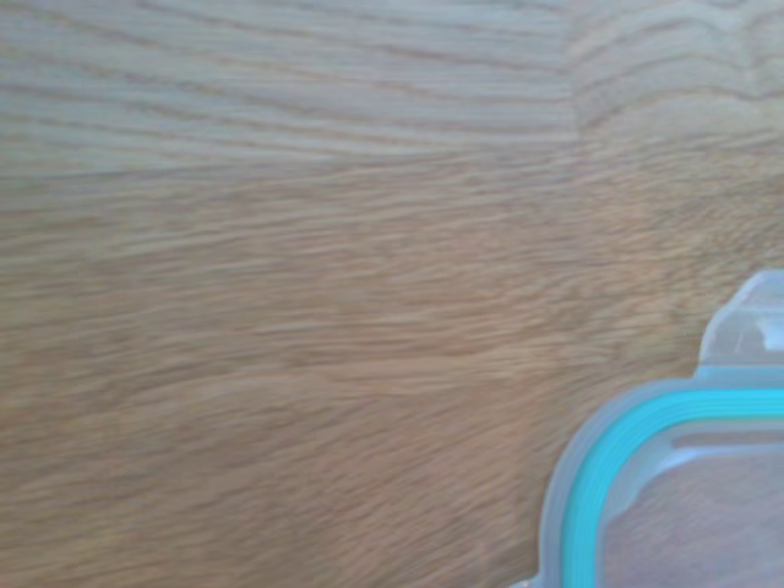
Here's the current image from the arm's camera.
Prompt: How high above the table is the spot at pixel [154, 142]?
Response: It's 0.000m up.

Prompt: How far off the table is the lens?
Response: It's 0.146m up.

